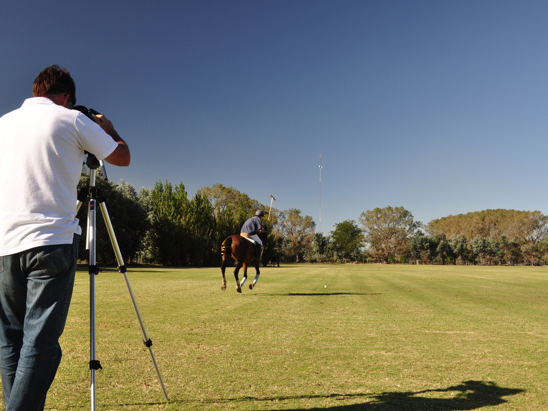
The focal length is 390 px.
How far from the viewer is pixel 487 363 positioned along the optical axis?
5.51 metres

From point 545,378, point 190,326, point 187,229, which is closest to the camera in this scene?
point 545,378

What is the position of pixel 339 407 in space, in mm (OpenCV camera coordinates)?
(643, 1978, 3837)

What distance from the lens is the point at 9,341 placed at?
2.68 metres

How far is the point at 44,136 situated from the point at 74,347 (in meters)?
4.58

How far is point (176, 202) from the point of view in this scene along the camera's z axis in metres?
60.2

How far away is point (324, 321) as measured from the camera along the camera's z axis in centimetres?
880

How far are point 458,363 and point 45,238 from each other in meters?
5.47

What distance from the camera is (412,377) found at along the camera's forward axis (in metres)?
4.81

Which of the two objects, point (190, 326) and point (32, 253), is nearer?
point (32, 253)

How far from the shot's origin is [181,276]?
2569 cm

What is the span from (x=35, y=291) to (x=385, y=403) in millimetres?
3319

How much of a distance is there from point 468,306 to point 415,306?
1.69m

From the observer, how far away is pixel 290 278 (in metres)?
25.5

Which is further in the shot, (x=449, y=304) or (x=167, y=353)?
(x=449, y=304)

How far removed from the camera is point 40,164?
2451 millimetres

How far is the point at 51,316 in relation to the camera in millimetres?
2452

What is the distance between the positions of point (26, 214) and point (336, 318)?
25.8 ft

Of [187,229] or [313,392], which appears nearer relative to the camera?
[313,392]

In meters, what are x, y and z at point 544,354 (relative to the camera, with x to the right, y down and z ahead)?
(4.24, 2.34, 6.08)

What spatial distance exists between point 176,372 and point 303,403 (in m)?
1.75

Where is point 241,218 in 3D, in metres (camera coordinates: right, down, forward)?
(-5.51, 2.24, 66.20)

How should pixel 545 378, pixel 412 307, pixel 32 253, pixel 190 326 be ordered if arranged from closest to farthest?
pixel 32 253
pixel 545 378
pixel 190 326
pixel 412 307
